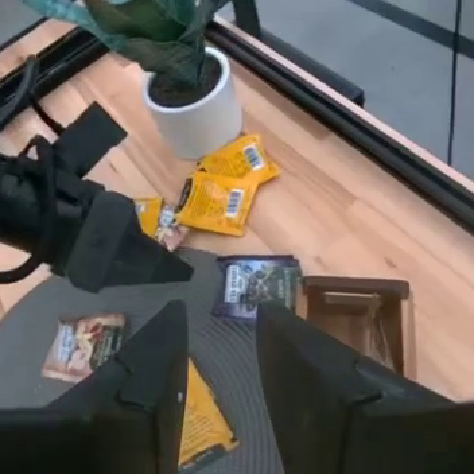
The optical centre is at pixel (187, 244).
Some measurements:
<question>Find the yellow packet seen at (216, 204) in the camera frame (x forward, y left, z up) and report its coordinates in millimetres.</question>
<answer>(436, -33, 41)</answer>
